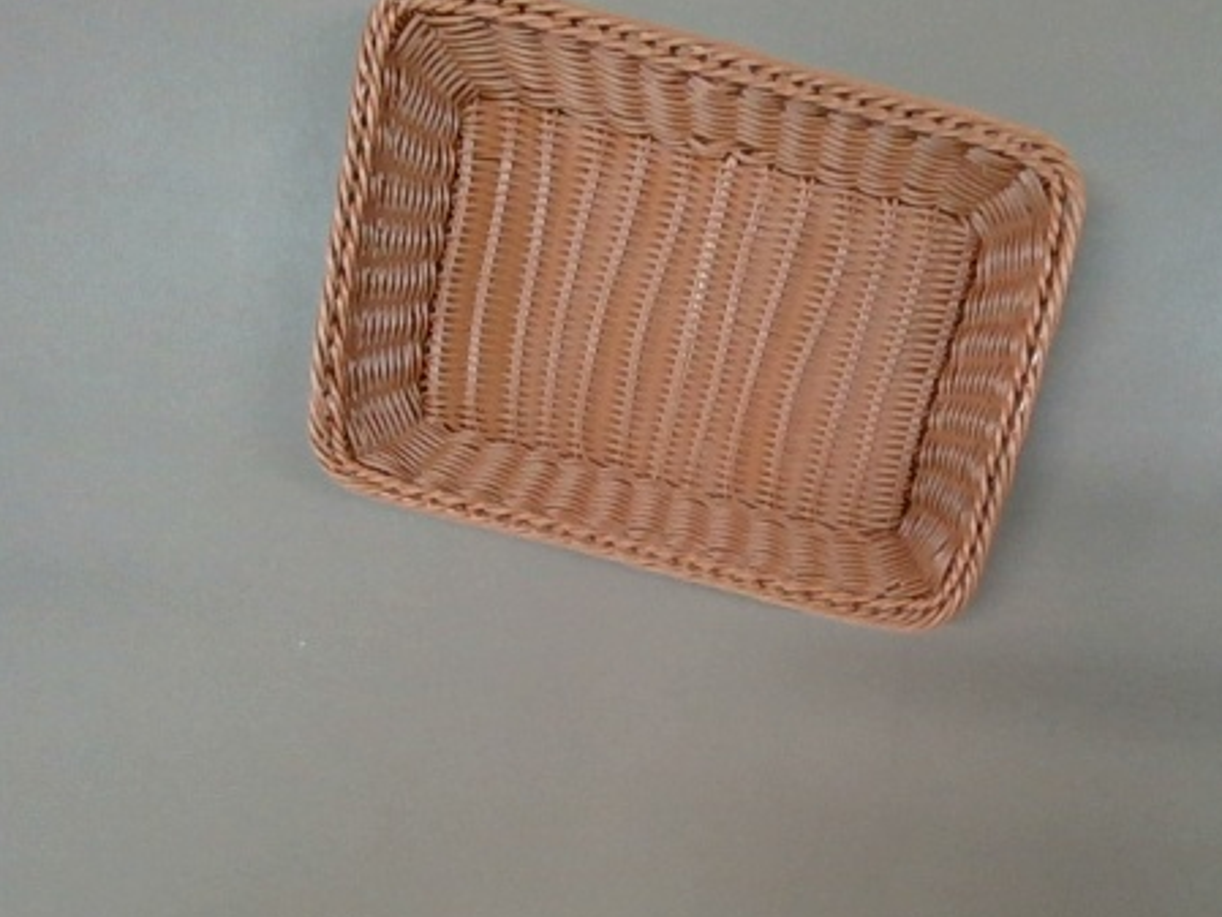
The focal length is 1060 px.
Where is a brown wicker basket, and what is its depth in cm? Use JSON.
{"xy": [687, 306], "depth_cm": 56.0}
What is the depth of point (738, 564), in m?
0.54
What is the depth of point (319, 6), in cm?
53.1
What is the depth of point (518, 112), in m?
0.54
